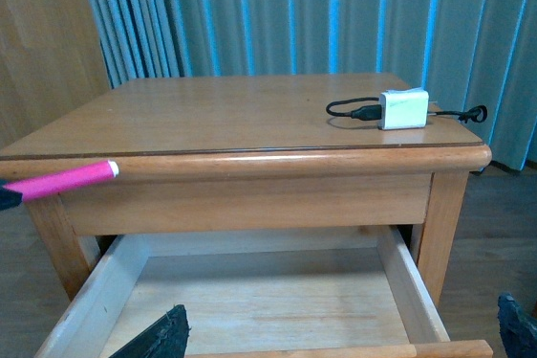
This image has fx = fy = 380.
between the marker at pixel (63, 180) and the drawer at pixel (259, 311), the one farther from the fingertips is the drawer.
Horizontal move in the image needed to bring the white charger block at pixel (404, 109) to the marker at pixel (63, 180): left.
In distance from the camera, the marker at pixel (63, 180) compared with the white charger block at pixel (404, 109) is closer.
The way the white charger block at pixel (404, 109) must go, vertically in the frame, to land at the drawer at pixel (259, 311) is down.
